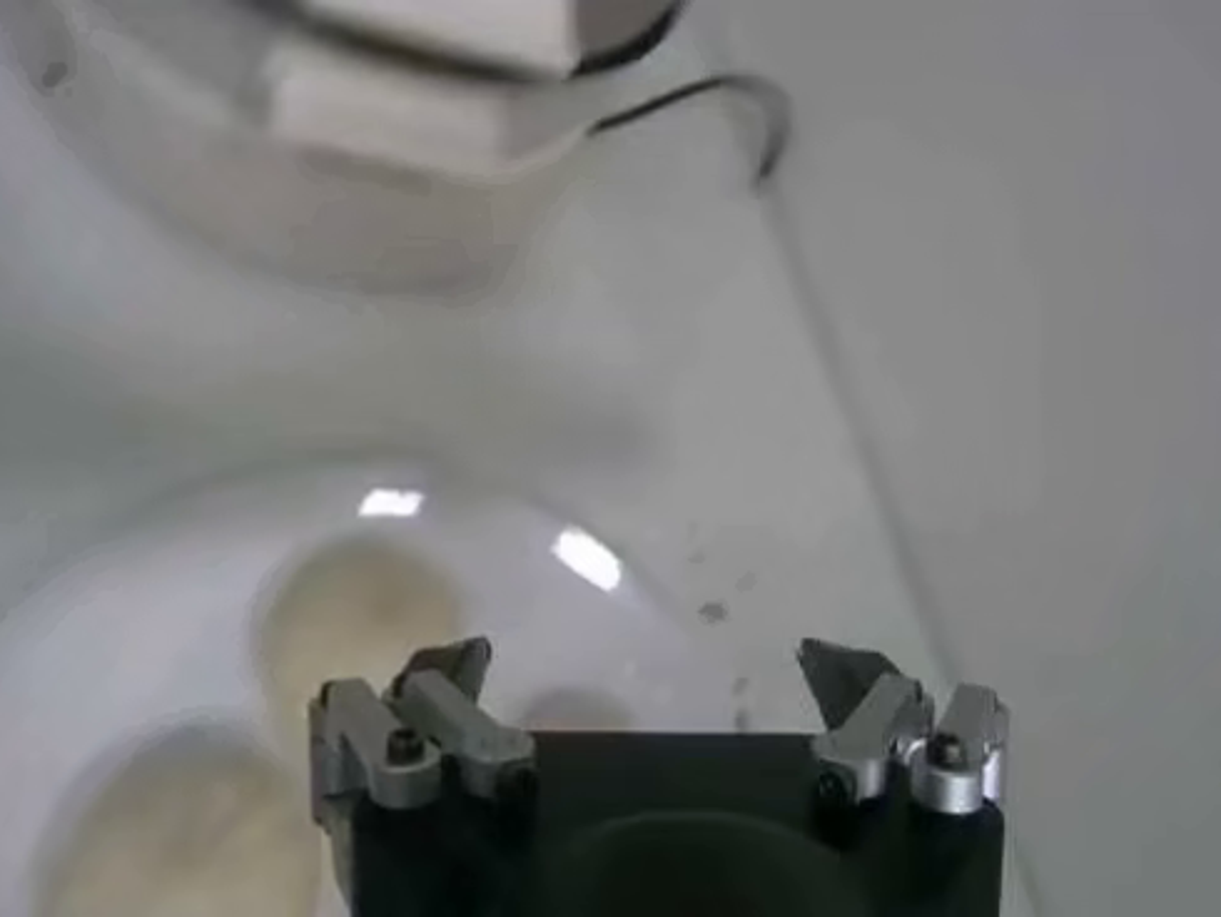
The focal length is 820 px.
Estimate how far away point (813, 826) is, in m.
0.139
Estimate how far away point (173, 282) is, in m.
0.348
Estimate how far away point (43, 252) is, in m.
0.332
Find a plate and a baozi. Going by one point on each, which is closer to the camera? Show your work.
Plate: at (31, 698), depth ≈ 27.0 cm
Baozi: at (357, 624), depth ≈ 32.4 cm
Compare the depths: 27.0 < 32.4
Closer: plate
